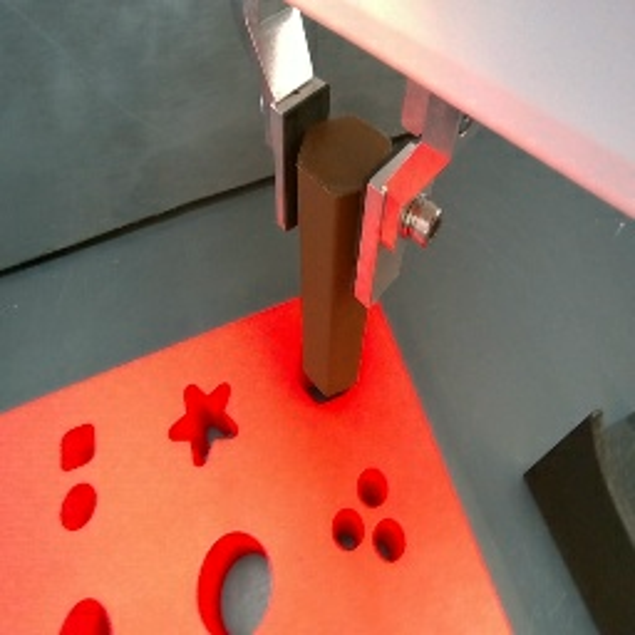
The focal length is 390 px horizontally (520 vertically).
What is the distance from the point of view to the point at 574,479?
201mm

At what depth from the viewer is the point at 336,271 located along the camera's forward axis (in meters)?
0.140

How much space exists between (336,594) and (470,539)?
0.067m

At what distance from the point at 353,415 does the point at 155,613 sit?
4.67 inches

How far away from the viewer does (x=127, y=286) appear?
0.315 m

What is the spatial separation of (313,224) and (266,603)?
0.167m

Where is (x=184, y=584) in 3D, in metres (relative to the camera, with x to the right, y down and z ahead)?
(-0.059, 0.093, 0.181)

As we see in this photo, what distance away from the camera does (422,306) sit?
0.980 feet

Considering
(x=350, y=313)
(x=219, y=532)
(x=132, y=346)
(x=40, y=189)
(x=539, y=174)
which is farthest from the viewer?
(x=539, y=174)

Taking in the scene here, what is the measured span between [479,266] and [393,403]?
0.150 m

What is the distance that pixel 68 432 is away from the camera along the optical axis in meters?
0.214

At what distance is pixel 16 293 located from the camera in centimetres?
31.6

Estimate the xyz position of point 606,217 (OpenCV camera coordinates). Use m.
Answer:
(0.255, -0.067, 0.330)

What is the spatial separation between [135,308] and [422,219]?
26.2cm

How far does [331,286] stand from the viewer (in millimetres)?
145

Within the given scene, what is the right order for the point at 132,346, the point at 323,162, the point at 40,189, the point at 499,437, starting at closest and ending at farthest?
the point at 323,162
the point at 499,437
the point at 132,346
the point at 40,189

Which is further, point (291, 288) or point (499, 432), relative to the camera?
point (291, 288)

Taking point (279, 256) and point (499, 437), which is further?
point (279, 256)

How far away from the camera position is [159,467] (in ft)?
0.668

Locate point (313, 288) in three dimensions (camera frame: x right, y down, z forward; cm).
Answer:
(0.1, -0.9, 15.5)

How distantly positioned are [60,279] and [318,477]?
0.260 metres

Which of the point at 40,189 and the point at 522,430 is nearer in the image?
the point at 522,430

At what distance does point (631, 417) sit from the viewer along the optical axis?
250 millimetres
